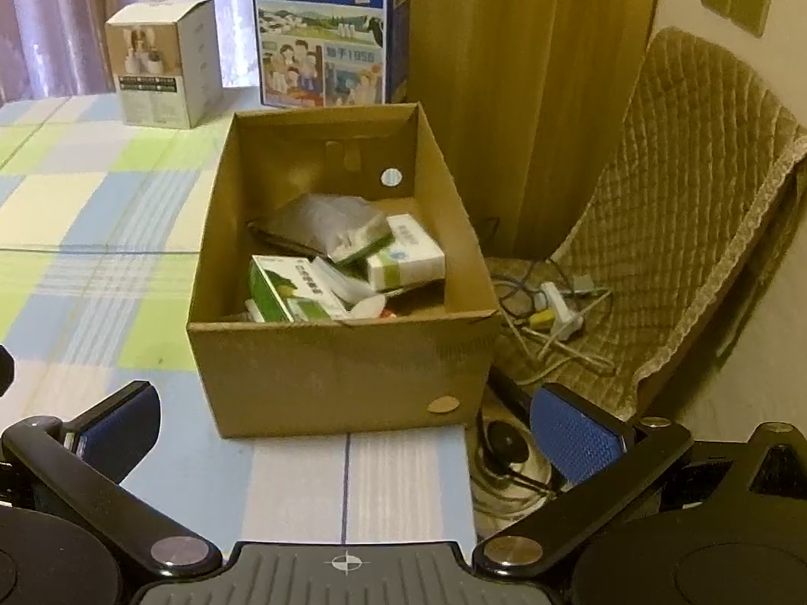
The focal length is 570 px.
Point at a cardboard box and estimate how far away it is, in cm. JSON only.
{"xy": [339, 372], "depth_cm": 39.7}
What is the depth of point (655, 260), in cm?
81.1
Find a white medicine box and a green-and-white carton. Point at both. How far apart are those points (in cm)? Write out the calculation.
White medicine box: pixel (409, 252), depth ≈ 52.9 cm
Green-and-white carton: pixel (289, 287), depth ≈ 47.6 cm
Difference across the image ≈ 11.0 cm
Depth difference = 52.9 − 47.6 = 5.3 cm
Distance = √(difference across the image² + depth difference²) = √(11.0² + 5.3²) = 12.2 cm
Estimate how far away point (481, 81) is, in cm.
98.2
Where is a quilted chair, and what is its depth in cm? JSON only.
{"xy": [688, 211], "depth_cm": 72.4}
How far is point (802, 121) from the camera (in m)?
0.539
